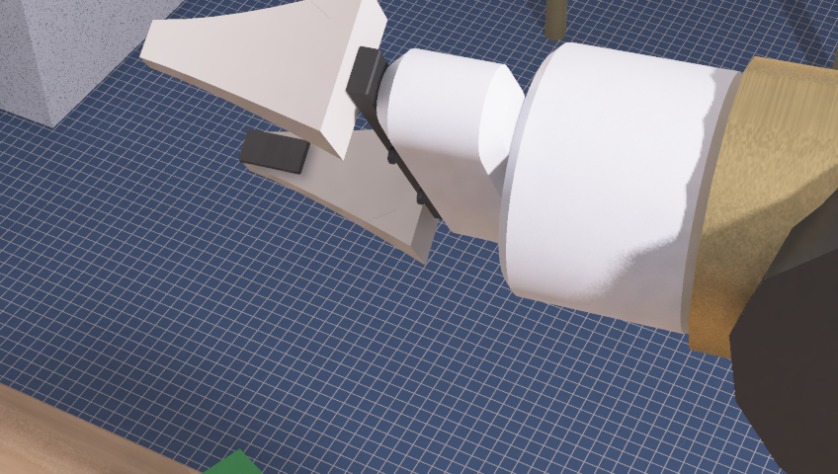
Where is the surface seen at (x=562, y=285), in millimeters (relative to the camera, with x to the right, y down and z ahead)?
(37, 12, 388)

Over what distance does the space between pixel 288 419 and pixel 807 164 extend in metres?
1.289

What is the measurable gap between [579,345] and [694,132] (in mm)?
1316

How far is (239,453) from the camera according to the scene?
0.687 meters

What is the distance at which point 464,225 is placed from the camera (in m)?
0.440

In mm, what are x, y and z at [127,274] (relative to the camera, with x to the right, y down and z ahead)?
(-336, 43, 1756)

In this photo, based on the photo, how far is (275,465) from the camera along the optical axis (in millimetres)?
1565

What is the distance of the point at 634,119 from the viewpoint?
1.222ft

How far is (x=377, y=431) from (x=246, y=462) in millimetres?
916

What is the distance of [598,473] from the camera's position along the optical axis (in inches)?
61.10

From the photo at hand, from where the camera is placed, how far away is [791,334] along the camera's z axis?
0.350m

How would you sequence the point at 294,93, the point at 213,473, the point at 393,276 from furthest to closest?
the point at 393,276, the point at 213,473, the point at 294,93

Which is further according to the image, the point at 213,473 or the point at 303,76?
the point at 213,473

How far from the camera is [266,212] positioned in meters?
1.823

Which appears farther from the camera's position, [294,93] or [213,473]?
[213,473]

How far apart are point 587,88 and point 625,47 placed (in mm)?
1683

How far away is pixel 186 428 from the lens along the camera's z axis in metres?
1.600

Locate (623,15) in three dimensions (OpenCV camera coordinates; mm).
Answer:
(279, -304, 2082)

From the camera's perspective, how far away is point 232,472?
2.232ft

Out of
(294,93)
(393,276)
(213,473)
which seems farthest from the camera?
(393,276)

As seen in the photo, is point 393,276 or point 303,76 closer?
point 303,76

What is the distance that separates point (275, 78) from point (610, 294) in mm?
100

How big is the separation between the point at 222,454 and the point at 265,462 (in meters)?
0.046
